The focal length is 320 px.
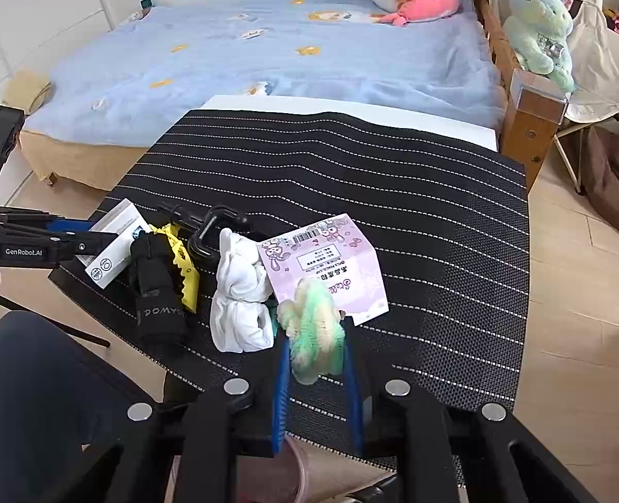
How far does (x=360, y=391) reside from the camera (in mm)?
78

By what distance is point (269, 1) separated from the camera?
1107 millimetres

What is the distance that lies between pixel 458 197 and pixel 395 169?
63mm

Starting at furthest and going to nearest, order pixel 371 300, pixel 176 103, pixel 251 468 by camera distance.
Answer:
pixel 176 103, pixel 251 468, pixel 371 300

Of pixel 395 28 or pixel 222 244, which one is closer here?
pixel 222 244

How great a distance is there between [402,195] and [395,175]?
0.025m

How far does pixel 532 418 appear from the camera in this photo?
49.6cm

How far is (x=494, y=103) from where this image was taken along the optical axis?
36.2cm

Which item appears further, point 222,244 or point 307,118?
point 307,118

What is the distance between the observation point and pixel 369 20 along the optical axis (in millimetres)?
813

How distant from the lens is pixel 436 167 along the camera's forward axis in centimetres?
26.6

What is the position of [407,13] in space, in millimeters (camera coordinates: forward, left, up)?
(761, -309, 758)

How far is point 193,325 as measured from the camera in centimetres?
20.7

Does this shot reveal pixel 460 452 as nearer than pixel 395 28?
Yes

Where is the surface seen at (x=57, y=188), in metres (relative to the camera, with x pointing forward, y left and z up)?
(1.202, 1.276, 0.315)

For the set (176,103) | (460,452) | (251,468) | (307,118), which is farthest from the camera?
(176,103)

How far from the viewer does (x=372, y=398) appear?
7.6cm

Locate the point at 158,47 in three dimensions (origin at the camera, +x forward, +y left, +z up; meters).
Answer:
(0.948, 0.597, 0.797)

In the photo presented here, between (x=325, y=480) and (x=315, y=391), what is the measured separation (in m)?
0.496

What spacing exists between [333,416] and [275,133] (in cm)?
28.2

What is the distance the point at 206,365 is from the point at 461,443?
0.548ft

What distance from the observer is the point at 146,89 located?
63.0cm

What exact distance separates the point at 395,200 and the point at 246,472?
568 millimetres
